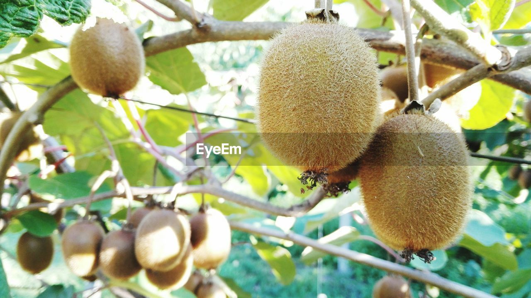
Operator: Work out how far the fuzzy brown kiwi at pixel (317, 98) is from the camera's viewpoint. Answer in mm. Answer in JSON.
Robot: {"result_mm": 205}
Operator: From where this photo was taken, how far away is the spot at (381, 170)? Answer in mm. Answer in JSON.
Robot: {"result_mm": 227}
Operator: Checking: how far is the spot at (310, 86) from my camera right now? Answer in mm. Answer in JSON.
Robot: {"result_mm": 206}
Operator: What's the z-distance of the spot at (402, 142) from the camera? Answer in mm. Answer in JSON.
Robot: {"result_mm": 223}
